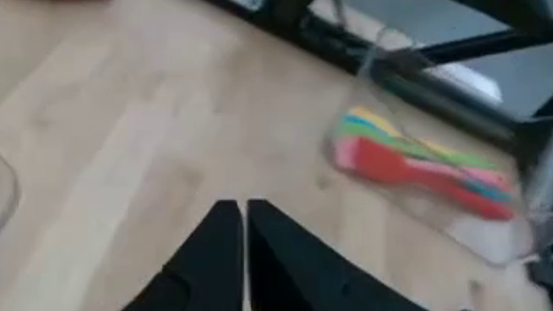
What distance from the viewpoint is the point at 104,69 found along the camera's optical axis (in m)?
0.535

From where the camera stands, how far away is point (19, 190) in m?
0.404

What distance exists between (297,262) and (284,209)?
44.7cm

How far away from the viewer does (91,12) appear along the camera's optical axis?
58.2cm

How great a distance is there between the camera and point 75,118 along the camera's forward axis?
1.561 feet

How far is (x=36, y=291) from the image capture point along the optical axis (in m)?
0.363

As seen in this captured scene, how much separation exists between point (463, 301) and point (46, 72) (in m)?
0.446

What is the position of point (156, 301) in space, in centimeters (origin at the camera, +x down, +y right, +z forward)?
(1.7, -1.5, 6.6)

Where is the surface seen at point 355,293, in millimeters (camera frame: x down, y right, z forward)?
(17, 9, 71)

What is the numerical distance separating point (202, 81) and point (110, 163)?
0.553ft

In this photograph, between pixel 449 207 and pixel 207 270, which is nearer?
pixel 207 270

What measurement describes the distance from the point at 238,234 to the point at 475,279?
545 mm

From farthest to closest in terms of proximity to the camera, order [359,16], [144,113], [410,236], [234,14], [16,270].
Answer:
[359,16] > [234,14] > [410,236] > [144,113] > [16,270]

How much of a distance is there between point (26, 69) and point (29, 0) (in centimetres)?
11.0

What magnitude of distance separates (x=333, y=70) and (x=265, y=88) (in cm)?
12.7

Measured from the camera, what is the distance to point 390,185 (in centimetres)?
61.5

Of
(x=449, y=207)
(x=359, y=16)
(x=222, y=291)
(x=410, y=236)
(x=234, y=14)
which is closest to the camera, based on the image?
(x=222, y=291)

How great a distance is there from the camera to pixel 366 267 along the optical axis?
0.525 meters

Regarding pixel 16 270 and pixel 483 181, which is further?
pixel 483 181

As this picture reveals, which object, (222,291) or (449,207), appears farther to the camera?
(449,207)

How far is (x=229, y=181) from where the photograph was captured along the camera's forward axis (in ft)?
1.689

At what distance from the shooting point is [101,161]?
1.509ft

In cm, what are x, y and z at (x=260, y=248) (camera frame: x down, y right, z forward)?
(1.5, -0.3, 8.9)
